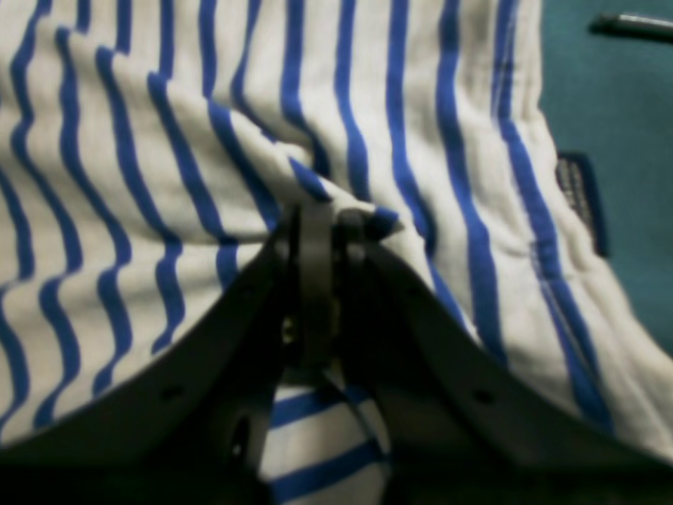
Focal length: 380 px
### I need to know: is the point at <376, 255> over 5 cm from the camera?
Yes.

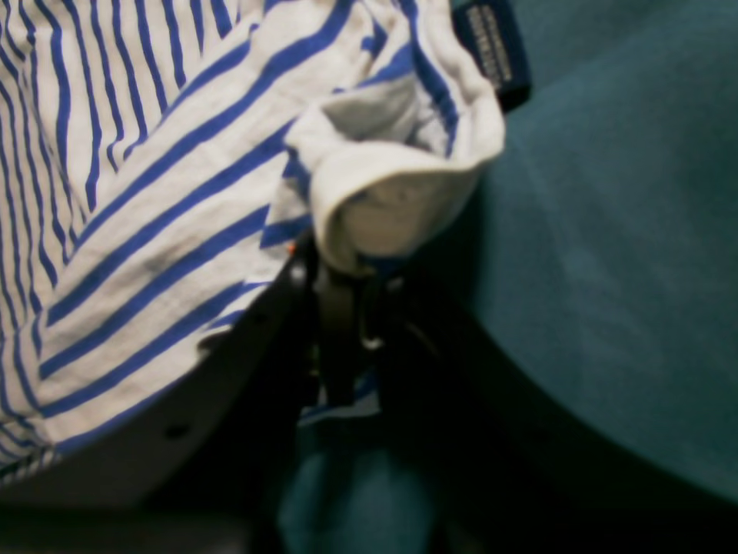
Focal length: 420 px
### I need to know: is the point at <458, 260> over 8 cm from the camera?
Yes.

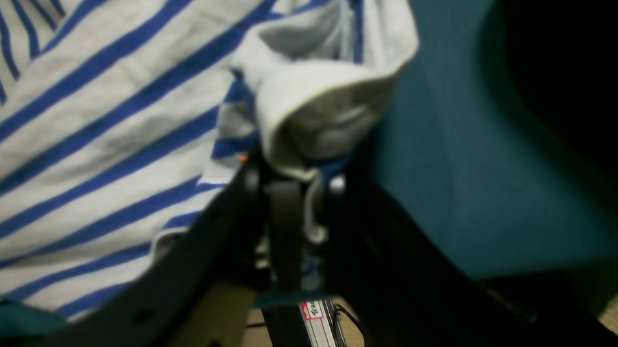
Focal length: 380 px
### I need to know: is the point at <198, 273> over 20 cm from the camera?
No.

